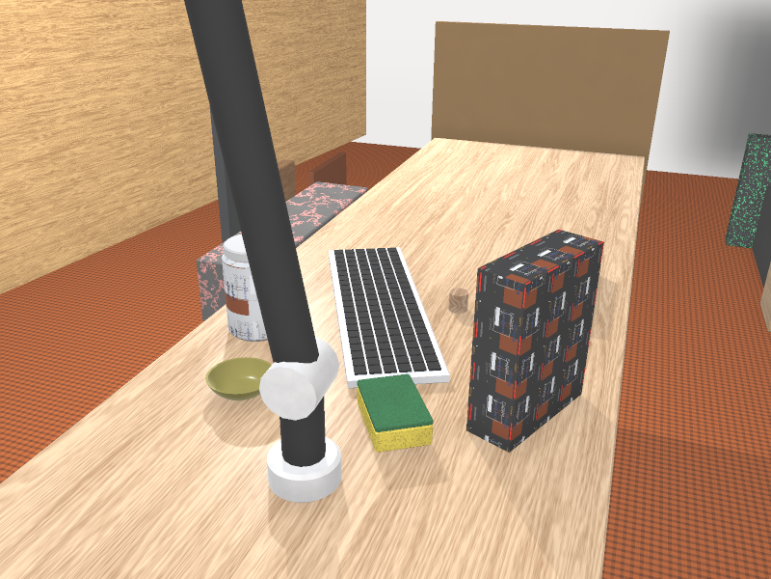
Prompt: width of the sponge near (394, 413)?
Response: 7.3 cm

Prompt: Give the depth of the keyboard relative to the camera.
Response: 104.1 cm

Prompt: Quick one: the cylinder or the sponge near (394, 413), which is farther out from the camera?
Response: the cylinder

